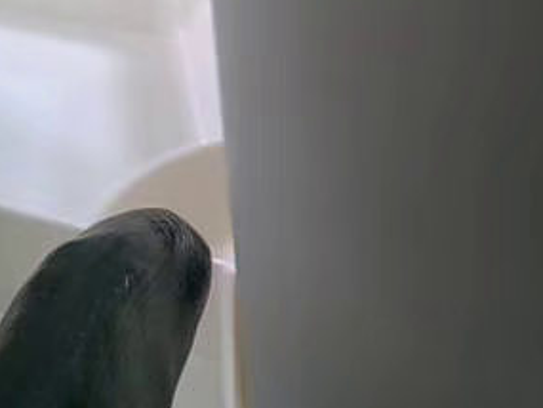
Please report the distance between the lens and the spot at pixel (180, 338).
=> 3.2 in.
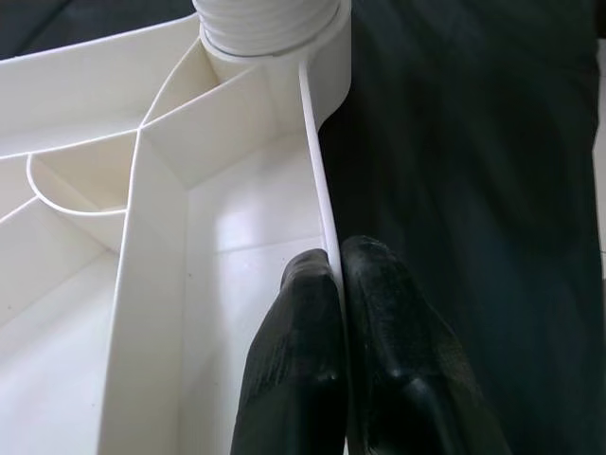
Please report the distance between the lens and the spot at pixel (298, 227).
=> 6.3 in.
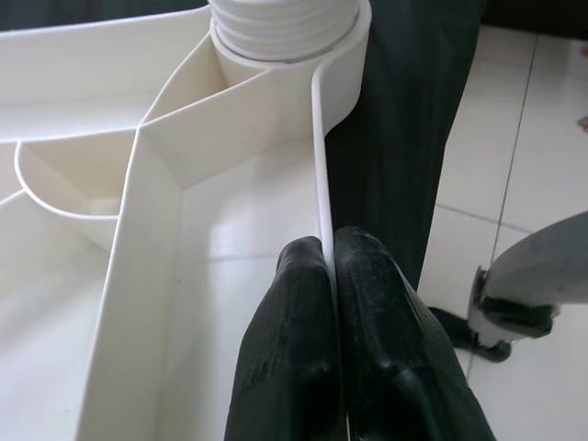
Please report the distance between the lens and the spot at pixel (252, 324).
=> 2.7 in.
